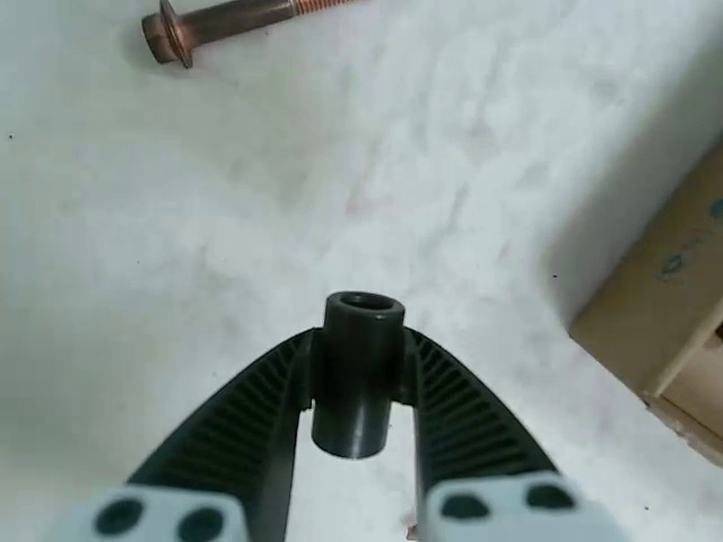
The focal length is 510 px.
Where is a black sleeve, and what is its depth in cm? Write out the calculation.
Position in the image: (359, 385)
Opposite edges: (351, 458), (363, 292)
Size in the image = √((363 − 351)² + (458 − 292)²) = 166 px
Physical size ≈ 4.3 cm
Distance = focal length × physical size ÷ size in the image = 510 × 4.3 ÷ 166 = 13.2 cm
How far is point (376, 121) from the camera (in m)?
0.174
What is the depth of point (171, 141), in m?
0.172
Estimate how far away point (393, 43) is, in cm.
17.0
